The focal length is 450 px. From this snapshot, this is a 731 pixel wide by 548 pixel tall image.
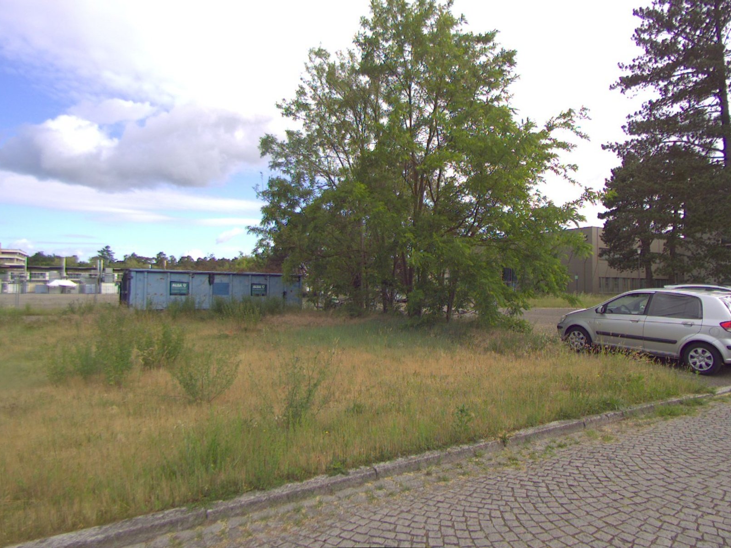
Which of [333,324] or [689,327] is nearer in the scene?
[689,327]

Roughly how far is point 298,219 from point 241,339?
612cm

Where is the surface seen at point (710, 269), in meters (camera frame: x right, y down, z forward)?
(34.71, -0.45, 44.14)

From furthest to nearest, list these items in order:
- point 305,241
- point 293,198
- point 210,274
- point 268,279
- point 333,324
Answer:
point 268,279, point 210,274, point 305,241, point 293,198, point 333,324

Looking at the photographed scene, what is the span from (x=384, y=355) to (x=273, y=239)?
8.40 meters

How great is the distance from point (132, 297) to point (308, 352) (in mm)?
9997

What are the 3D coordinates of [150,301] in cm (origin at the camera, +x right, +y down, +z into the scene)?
(-716, 87, 1522)

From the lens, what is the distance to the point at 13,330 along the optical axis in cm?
1188

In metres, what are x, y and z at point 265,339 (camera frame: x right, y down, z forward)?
(-2.31, 1.46, 10.46)

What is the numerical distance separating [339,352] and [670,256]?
47.9 meters

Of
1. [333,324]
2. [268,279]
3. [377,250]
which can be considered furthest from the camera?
[268,279]

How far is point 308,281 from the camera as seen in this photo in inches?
557

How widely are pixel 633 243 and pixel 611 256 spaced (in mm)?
2537

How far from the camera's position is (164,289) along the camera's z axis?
16634mm

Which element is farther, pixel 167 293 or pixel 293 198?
pixel 167 293

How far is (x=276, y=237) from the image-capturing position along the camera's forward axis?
1595 cm

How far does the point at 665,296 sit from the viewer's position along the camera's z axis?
863 cm

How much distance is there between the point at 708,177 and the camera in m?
20.5

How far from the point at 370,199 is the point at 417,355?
5890 millimetres

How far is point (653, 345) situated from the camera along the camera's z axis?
28.4ft

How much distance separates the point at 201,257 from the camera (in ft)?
61.4

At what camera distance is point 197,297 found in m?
17.1

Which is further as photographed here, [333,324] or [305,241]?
[305,241]
